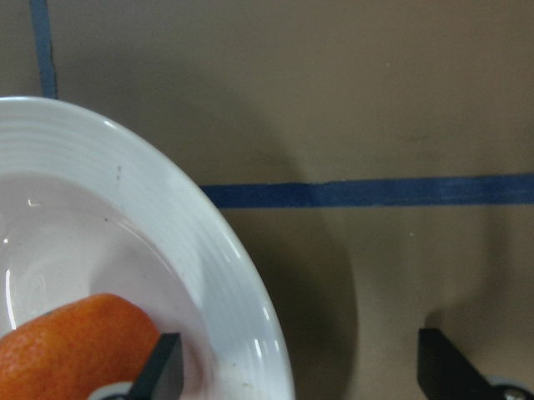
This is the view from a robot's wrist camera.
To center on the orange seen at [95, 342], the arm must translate left.
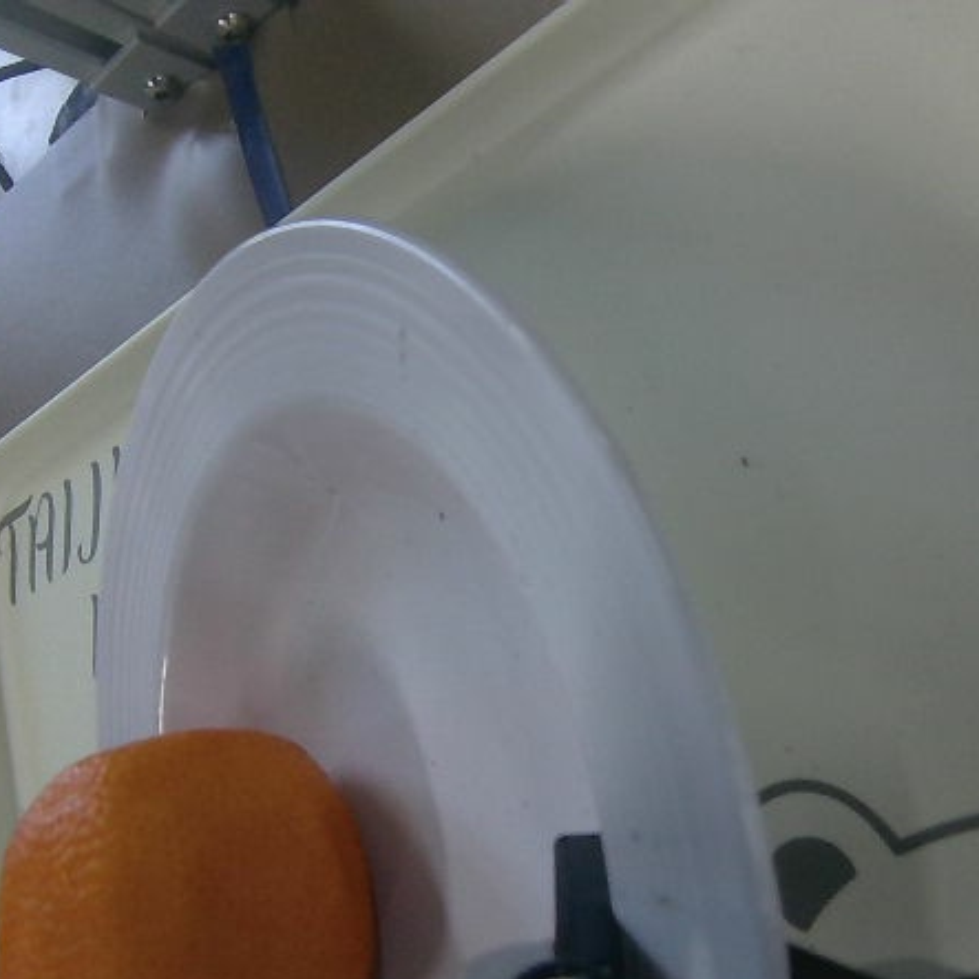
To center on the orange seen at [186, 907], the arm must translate left.
